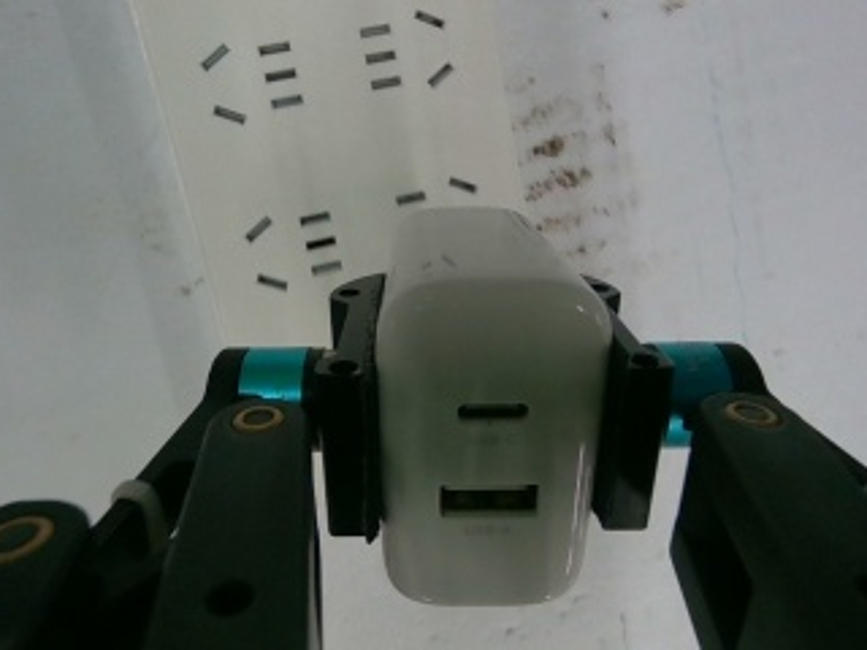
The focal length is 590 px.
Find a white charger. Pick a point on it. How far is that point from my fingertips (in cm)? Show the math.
Where the fingertips would meet: at (457, 358), depth: about 11.2 cm
White charger: at (494, 331), depth: about 7.9 cm
Forward = object depth - fingertip depth = 7.9 - 11.2 = -3.3 cm
Right of the fingertips: about 0.2 cm
Down from the fingertips: about -0.6 cm
Straight-line distance = sqrt(forward^2 + right^2 + down^2) = sqrt((-3.3)^2 + 0.2^2 + (-0.6)^2) = 3.4 cm
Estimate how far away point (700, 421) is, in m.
0.075
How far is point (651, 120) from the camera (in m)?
0.190
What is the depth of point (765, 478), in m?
0.063
